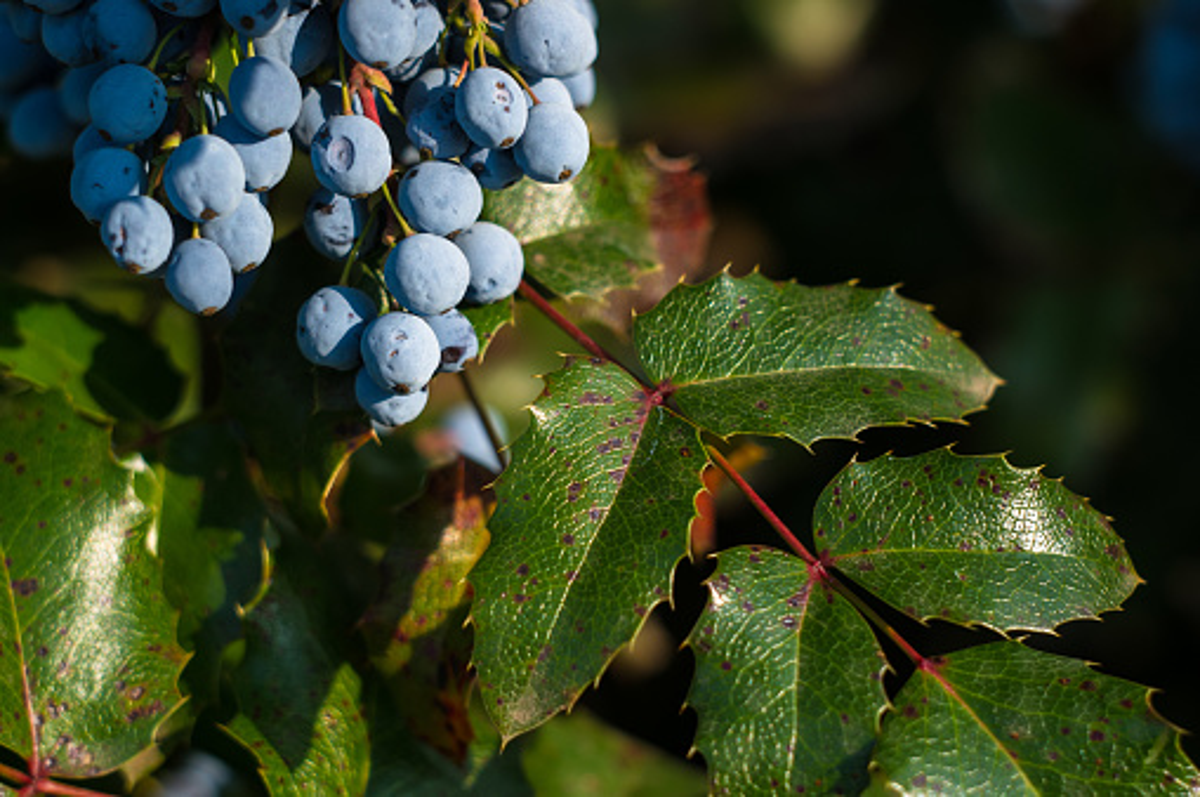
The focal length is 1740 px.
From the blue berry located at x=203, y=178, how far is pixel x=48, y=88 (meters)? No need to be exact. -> They're about 0.05 m apart.
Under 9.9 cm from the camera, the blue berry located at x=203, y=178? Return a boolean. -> false
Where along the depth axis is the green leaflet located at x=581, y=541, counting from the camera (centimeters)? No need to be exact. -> I'd say 21 cm.
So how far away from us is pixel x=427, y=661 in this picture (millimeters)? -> Approximately 221 mm.
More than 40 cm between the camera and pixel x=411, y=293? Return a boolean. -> false
